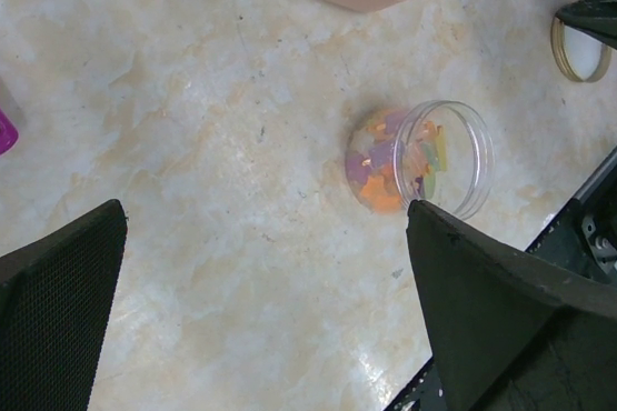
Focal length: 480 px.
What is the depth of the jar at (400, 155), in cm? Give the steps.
Physical span ≈ 10.4 cm
Edges: (347, 151), (492, 163)
Apparent span = √((492 − 347)² + (163 − 151)²) = 145 px
Depth = focal length × physical span ÷ apparent span = 480 × 10.4 ÷ 145 = 34.4 cm
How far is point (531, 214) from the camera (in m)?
0.448
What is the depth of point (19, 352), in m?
0.084
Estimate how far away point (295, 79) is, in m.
0.338
